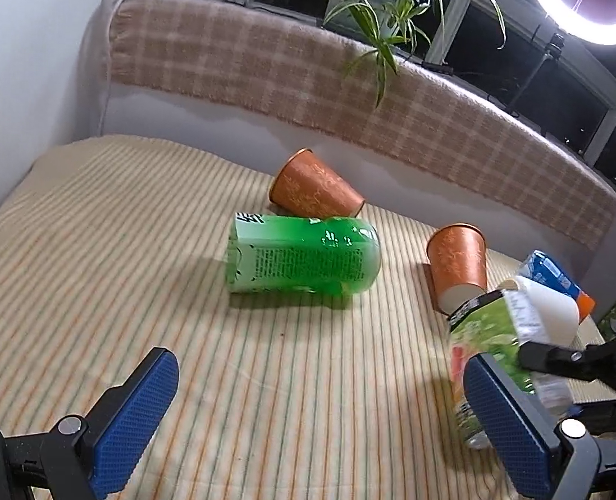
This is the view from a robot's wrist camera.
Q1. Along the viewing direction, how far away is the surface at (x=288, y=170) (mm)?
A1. Approx. 345mm.

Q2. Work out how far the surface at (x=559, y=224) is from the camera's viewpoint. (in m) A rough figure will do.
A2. Approx. 0.51m.

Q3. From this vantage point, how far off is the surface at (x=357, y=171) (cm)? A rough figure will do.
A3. Approx. 49cm.

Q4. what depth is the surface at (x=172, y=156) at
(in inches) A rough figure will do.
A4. Approx. 16in.

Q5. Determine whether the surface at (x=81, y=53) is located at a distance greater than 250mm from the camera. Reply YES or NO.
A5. YES.

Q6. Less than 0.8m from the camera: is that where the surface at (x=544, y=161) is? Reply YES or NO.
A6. YES.

